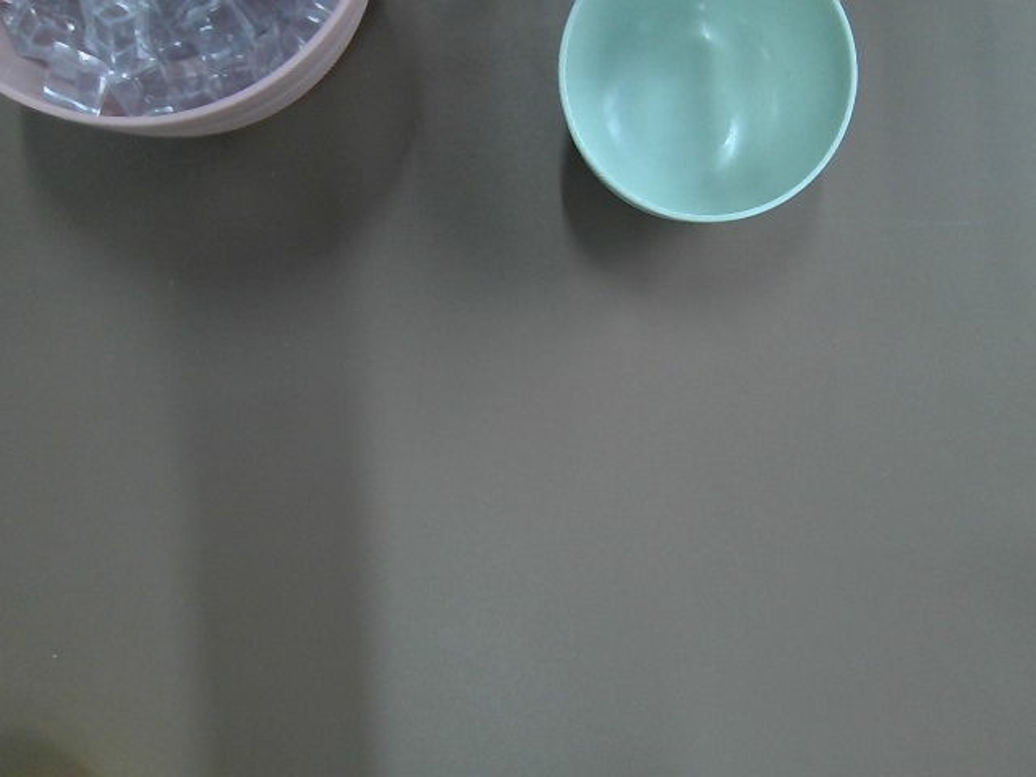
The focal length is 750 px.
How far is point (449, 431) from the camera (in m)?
0.39
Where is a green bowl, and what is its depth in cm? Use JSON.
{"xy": [706, 106], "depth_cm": 38.7}
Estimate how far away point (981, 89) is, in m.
0.40
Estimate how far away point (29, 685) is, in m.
0.38
